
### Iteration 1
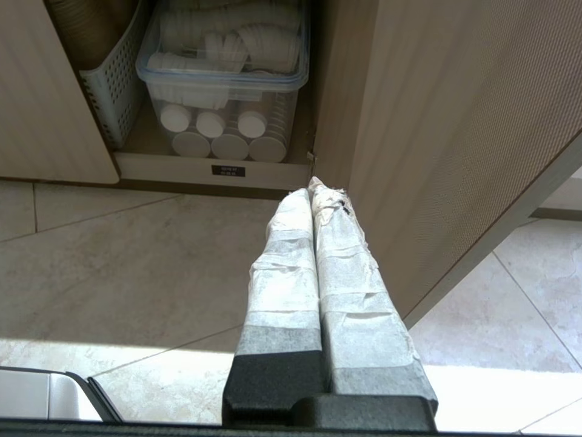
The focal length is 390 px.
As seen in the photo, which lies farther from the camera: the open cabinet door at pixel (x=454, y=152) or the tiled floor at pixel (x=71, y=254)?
the tiled floor
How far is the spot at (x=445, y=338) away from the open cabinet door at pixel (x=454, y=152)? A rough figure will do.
62 centimeters
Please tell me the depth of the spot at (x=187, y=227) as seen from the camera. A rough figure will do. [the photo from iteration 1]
86 centimeters
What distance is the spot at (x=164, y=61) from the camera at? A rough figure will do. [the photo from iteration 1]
70 centimeters

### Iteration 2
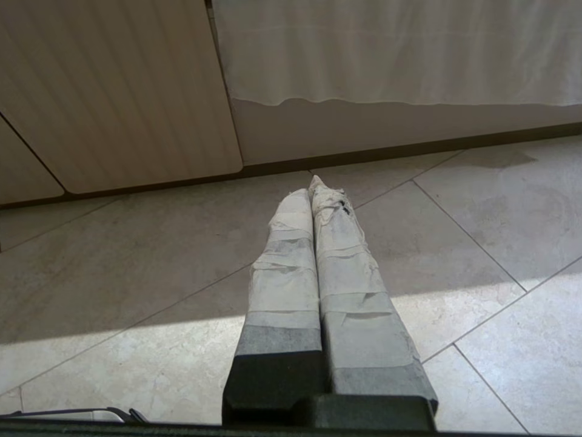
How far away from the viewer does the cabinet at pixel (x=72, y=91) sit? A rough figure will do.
70 centimeters
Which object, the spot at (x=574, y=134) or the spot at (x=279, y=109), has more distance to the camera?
the spot at (x=574, y=134)
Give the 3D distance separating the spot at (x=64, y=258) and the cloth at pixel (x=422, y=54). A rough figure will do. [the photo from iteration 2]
88 centimeters
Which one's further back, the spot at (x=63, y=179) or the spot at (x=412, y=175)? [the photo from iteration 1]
the spot at (x=63, y=179)
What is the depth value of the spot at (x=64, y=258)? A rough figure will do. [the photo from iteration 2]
88 centimeters
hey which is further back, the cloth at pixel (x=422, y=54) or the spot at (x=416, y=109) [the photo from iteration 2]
the spot at (x=416, y=109)
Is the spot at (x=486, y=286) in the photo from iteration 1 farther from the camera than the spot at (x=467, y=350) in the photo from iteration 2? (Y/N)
Y
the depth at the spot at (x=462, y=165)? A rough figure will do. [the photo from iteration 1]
24 centimeters
